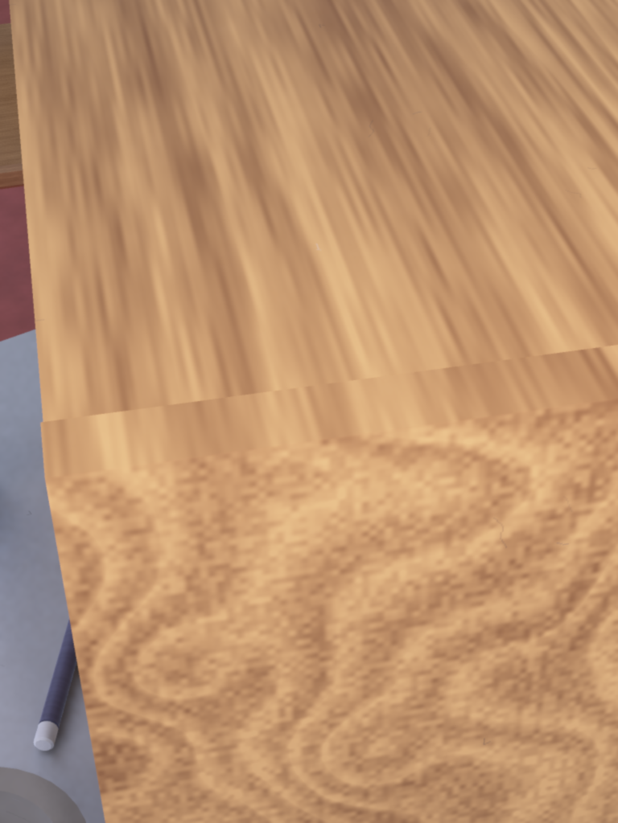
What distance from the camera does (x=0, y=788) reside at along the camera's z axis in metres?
0.63

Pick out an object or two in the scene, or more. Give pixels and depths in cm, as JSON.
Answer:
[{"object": "pen", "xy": [56, 694], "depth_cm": 69.4}]

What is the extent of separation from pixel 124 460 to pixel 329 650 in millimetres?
72

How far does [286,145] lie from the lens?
0.39 meters

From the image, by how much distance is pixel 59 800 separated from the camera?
0.63 meters

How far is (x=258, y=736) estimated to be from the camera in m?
0.34

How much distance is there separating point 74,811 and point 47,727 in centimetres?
6.3

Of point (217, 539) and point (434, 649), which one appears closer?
point (217, 539)

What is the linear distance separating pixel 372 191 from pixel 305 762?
14.0 centimetres

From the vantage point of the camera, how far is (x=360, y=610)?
1.064 ft

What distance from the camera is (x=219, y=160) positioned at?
38.5cm

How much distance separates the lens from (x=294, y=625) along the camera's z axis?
32.3cm

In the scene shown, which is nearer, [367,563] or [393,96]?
[367,563]

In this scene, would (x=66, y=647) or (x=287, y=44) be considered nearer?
(x=287, y=44)

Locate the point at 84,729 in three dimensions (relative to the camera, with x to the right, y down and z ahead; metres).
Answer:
(-0.104, 0.147, 0.689)

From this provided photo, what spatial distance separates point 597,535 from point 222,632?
0.08 metres

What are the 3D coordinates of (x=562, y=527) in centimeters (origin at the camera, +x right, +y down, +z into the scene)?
(5.4, 2.5, 32.0)

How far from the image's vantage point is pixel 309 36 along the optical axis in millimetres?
444
